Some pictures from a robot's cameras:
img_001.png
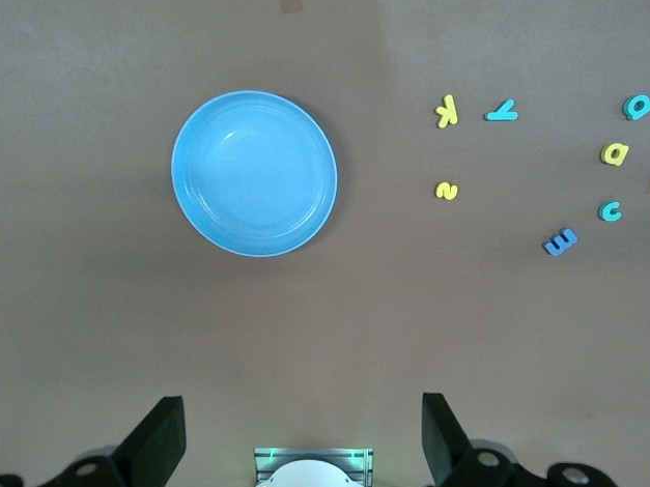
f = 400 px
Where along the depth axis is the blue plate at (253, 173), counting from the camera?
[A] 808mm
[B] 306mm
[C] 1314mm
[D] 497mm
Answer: D
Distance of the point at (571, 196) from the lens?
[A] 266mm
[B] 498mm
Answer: B
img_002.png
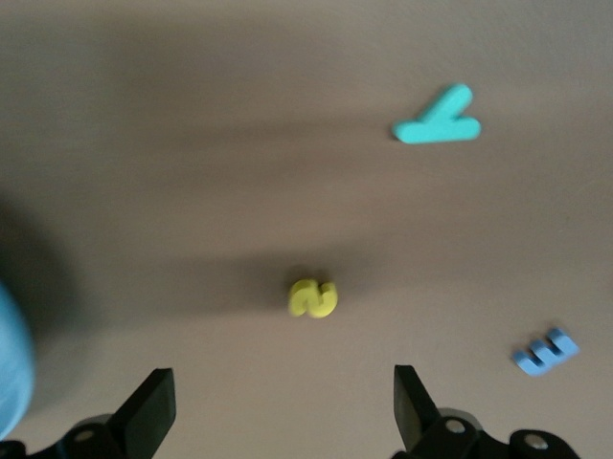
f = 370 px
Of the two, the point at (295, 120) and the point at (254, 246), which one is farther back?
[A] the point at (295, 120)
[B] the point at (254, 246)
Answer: B
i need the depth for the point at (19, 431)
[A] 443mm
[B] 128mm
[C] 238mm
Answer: C
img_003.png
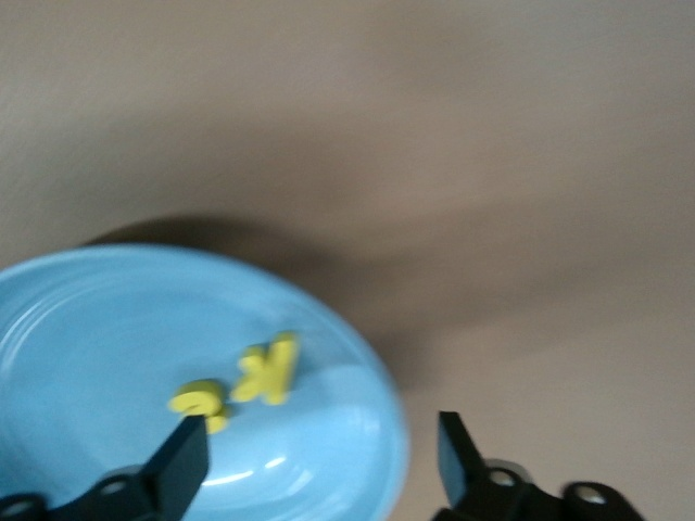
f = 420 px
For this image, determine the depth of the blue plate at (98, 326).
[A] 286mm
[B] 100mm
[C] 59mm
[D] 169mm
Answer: D
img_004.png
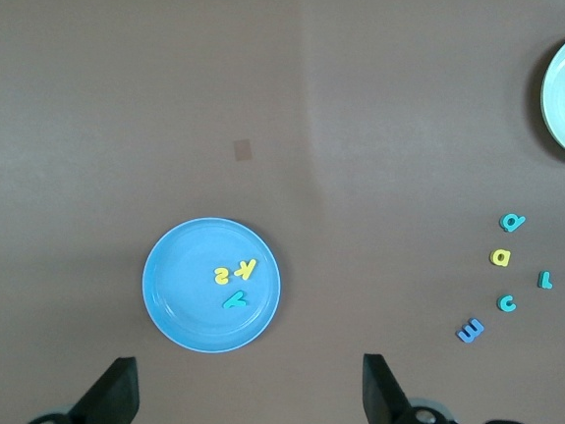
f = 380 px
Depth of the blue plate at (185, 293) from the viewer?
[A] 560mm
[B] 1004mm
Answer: A
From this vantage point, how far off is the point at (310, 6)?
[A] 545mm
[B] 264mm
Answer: A
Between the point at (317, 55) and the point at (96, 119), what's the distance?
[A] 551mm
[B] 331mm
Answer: B
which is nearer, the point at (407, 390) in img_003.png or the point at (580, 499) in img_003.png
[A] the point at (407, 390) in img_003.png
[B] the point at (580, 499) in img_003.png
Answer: B
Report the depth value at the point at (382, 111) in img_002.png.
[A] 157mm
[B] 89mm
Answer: A
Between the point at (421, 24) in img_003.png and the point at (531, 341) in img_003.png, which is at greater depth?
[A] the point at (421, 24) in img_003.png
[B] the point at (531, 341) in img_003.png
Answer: B
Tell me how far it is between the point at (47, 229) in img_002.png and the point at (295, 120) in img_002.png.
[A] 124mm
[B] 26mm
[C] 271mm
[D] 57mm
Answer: A
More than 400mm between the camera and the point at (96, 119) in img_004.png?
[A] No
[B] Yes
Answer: B
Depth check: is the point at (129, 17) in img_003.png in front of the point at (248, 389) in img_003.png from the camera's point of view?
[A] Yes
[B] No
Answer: A
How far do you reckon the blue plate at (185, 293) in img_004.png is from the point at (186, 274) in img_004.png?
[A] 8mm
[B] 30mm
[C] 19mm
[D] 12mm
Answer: B
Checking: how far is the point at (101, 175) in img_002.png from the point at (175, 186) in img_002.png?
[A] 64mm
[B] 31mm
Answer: B
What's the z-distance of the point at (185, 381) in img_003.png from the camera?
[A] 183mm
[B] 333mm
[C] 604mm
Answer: A
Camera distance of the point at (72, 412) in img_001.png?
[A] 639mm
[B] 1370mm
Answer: A
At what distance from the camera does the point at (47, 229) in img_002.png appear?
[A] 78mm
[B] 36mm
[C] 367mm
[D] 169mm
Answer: D
